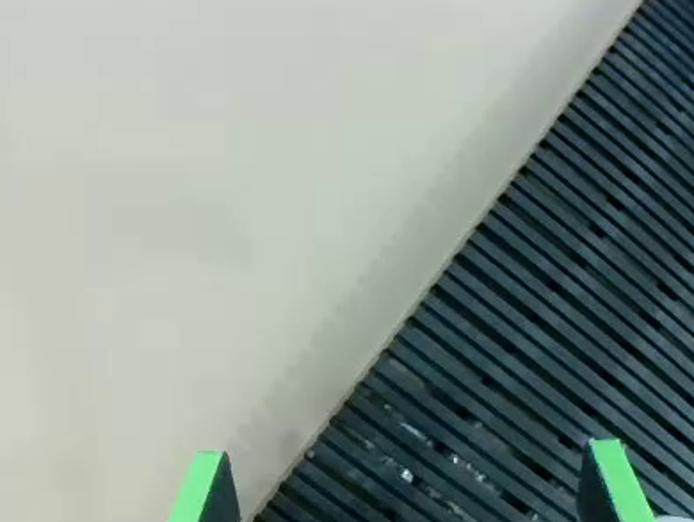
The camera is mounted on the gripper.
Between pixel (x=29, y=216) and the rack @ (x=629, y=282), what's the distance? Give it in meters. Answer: 0.265
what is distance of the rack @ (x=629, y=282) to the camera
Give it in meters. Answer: 0.259
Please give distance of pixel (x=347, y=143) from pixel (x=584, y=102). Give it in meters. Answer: 0.107
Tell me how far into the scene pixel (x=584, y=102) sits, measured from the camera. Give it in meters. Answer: 0.268
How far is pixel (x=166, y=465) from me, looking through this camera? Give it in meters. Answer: 0.248
